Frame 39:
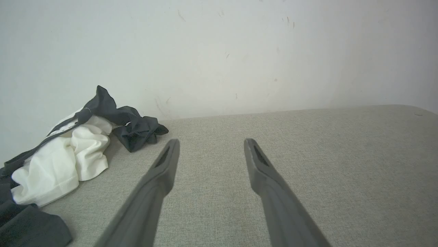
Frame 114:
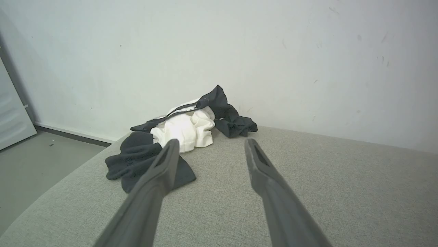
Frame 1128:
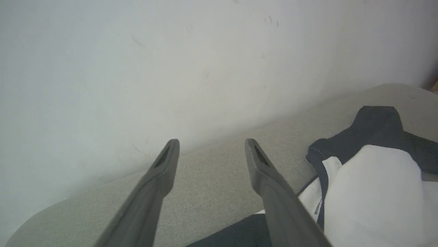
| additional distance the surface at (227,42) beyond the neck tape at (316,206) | 0.109 m |
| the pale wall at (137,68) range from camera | 0.338 m |
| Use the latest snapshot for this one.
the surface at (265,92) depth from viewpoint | 0.473 m |
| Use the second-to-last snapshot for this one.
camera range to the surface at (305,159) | 0.343 m |
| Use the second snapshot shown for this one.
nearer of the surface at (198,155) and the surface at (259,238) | The surface at (259,238) |
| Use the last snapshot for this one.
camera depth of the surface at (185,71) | 0.370 m |
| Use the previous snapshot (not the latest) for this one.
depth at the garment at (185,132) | 0.370 m |
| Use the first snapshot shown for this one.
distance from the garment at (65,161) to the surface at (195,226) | 0.227 m |
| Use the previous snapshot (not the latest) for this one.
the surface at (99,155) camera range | 0.398 m |
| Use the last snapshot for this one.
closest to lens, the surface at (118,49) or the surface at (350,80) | The surface at (118,49) |
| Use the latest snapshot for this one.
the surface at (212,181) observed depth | 0.314 m |
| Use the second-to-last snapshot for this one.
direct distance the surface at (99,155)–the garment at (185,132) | 0.219 m |
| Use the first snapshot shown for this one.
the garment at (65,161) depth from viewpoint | 0.256 m |
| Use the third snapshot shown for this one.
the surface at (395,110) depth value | 0.322 m |
